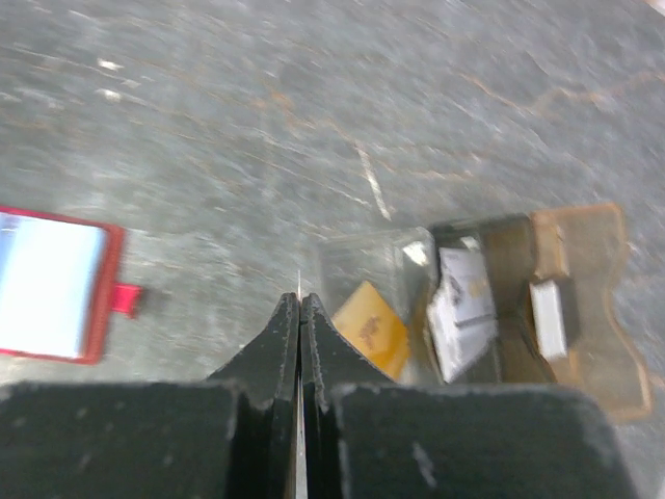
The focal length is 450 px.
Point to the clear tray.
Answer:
[366,266]

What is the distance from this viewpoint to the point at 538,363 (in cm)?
37.8

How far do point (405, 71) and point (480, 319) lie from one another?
8.70 inches

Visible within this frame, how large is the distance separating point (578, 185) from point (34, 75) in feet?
1.547

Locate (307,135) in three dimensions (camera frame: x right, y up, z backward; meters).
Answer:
(-0.022, 0.095, -0.373)

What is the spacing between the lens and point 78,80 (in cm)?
33.5

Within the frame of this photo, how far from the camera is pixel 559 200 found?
1.385 ft

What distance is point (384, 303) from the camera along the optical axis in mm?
374

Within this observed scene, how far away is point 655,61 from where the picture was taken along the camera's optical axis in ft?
1.510

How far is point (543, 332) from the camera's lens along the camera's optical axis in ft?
1.121

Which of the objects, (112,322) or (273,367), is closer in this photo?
(273,367)

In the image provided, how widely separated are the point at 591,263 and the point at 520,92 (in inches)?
6.72

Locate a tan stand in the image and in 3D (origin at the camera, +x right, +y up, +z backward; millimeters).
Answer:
(594, 301), at (238, -48, -422)

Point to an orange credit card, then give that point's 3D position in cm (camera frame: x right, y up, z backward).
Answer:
[371, 327], at (3.0, -6.1, -35.1)

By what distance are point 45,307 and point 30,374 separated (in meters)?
0.051

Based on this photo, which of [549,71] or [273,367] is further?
[549,71]

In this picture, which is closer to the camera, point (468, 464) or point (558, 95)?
point (468, 464)

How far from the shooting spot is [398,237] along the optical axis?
0.384 metres

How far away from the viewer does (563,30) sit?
1.440ft

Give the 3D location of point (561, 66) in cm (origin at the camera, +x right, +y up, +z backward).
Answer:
(21.6, 17.3, -43.5)
